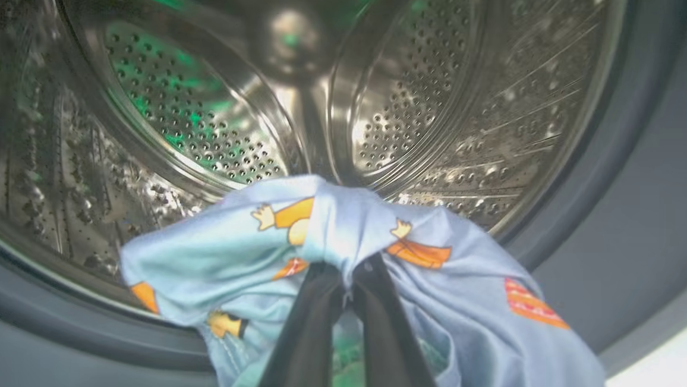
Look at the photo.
Query: Report the depth difference of the spot at pixel (370,134) with respect to the spot at pixel (63,373). (in millimetres)
Result: 305 mm
Query: please estimate depth for the spot at pixel (413,127)
(in millimetres)
Result: 437 mm
Query: From where this photo was taken, how far away is the steel perforated drum at pixel (199,107)? (in millimetres)
Result: 381 mm
Query: Based on this photo, what's the distance between the steel perforated drum at pixel (199,107) and the spot at pixel (375,116)? (in millimetres)
Result: 241 mm
Query: If I'm looking through this camera, how far away is the spot at pixel (272,119)? (in millimetres)
Result: 403 mm
Query: If you stretched a string from the spot at pixel (272,119) straight to the spot at pixel (370,134), how long would it be? (in millimetres)
Result: 144 mm
Query: Work out how far the spot at pixel (429,88) is from the camera's viewpoint. (in millimetres)
Result: 412 mm
